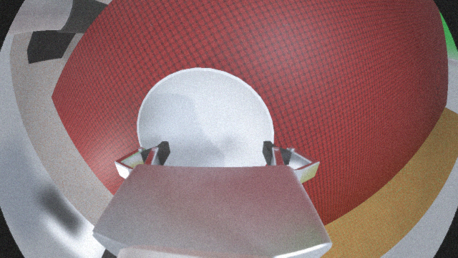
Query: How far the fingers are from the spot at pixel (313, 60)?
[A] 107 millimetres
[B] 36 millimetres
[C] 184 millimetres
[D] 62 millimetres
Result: [C]
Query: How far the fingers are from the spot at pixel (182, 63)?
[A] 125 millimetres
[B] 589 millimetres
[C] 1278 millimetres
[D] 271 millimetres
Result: [A]
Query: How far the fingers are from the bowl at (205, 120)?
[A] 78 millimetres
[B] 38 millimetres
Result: [A]
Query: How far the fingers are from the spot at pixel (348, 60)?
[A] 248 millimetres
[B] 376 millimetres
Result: [A]
